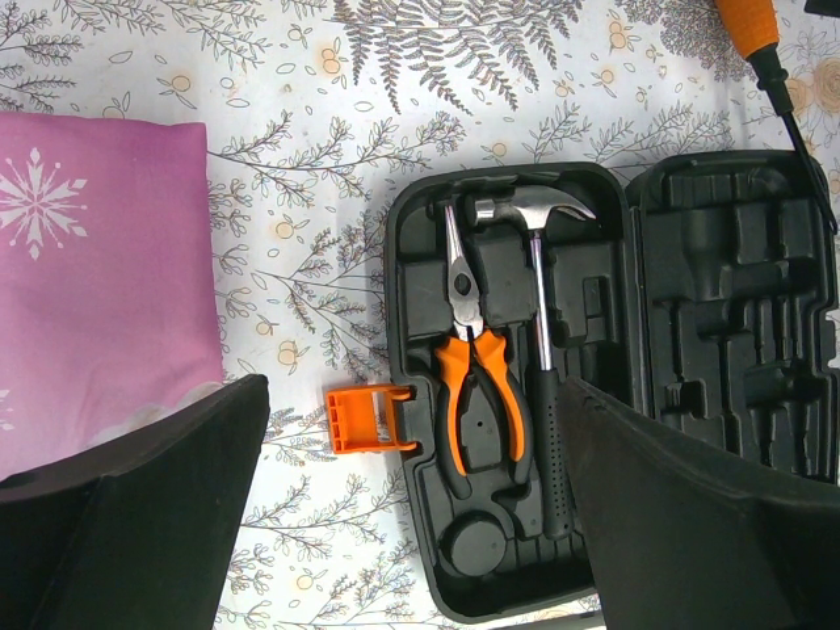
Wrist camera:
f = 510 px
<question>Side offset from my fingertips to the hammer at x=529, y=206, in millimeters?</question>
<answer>63 millimeters to the right or so.</answer>
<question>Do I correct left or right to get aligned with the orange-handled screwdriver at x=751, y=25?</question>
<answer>Looks like right.</answer>
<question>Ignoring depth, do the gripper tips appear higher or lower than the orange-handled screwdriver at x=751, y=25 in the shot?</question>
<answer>In the shot, the gripper tips appear lower than the orange-handled screwdriver at x=751, y=25.</answer>
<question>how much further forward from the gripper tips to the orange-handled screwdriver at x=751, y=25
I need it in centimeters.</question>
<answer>The orange-handled screwdriver at x=751, y=25: 25.9 centimeters.</answer>
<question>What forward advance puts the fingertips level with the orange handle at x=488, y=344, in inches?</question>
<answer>It's 3.6 inches.</answer>
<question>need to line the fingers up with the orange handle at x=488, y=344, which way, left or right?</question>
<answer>That's right.</answer>
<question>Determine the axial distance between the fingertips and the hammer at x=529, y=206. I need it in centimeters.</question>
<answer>Close to 15.1 centimeters.</answer>
